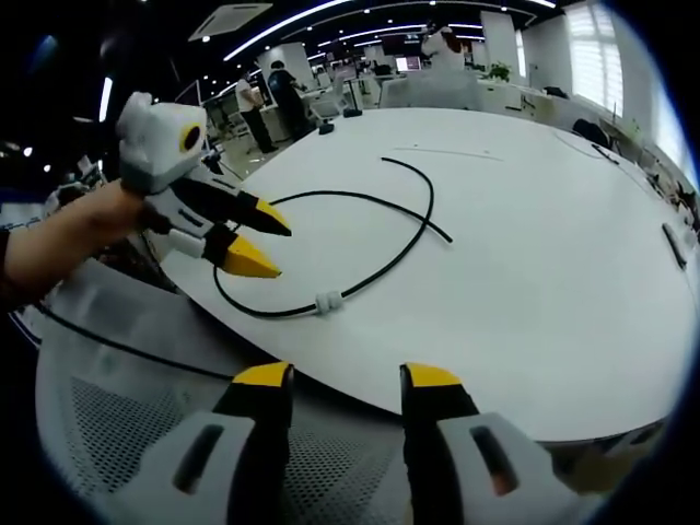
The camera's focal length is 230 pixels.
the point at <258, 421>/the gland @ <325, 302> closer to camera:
The point at <258, 421>.
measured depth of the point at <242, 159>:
388 cm.
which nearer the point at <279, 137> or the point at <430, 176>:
The point at <430, 176>.
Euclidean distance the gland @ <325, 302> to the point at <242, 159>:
469 cm.
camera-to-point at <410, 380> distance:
9 cm.
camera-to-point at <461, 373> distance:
19 cm.
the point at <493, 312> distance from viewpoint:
22 cm.
